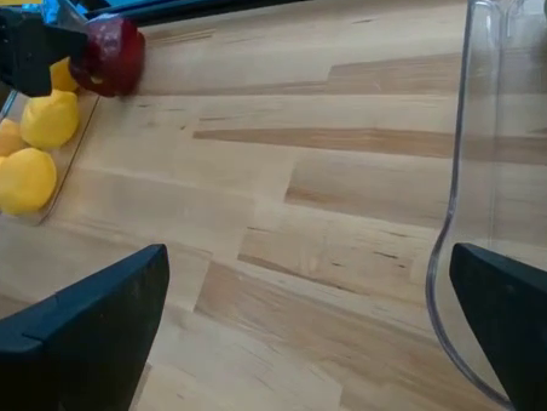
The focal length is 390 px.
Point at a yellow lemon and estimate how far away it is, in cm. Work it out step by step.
Position in the image: (24, 180)
Edges: (15, 152), (35, 210)
Size in pixels = sqrt((35 - 15)^2 + (210 - 152)^2) = 61 px
True size: about 6.3 cm
Distance from the camera = focal length * true size / size in pixels = 390 * 6.3 / 61 = 40.3 cm
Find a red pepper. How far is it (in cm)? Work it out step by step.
Position in the image: (105, 72)
Edges: (96, 91), (126, 20)
Size in pixels = sqrt((126 - 96)^2 + (91 - 20)^2) = 77 px
True size: about 7.9 cm
Distance from the camera = focal length * true size / size in pixels = 390 * 7.9 / 77 = 40.0 cm
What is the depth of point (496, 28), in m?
0.249
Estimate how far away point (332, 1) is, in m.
0.329
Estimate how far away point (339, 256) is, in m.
0.243
